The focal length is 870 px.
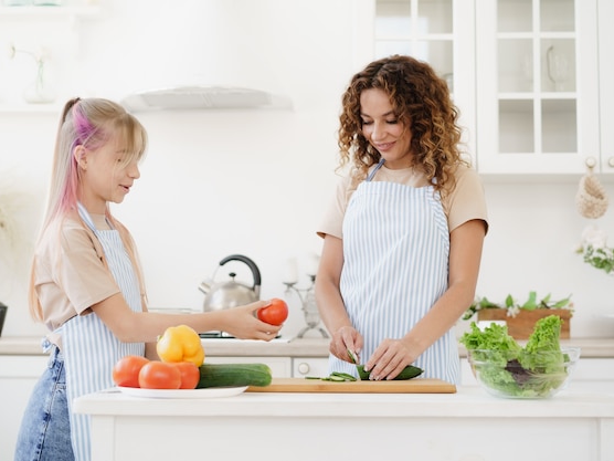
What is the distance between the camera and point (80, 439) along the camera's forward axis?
5.38ft

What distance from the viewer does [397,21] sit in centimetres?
303

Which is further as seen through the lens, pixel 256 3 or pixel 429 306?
pixel 256 3

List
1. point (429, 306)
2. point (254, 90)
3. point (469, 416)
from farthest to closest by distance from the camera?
point (254, 90) → point (429, 306) → point (469, 416)

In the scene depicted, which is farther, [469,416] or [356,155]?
[356,155]

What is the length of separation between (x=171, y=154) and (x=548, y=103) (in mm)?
1399

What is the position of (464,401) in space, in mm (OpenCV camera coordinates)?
(239, 260, 1327)

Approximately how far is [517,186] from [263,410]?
2235mm

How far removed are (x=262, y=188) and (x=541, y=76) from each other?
3.58 feet

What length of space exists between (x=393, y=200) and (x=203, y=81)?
118 centimetres

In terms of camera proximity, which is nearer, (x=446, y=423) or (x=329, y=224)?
(x=446, y=423)

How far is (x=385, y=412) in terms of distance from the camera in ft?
4.29

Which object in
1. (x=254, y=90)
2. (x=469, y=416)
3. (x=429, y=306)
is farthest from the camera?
(x=254, y=90)

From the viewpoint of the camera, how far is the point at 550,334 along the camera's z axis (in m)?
1.36

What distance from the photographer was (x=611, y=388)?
2714mm

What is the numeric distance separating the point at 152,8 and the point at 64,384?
2.06m

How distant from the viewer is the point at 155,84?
10.9 ft

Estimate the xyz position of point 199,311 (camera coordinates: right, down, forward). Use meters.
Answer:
(-0.40, 0.30, 3.20)

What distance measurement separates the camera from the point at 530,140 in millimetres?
2998

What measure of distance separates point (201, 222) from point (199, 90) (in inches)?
21.7

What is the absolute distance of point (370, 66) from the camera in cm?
204

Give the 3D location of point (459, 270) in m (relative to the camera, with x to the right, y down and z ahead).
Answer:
(0.34, 0.09, 1.94)

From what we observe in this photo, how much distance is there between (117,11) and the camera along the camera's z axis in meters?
3.39
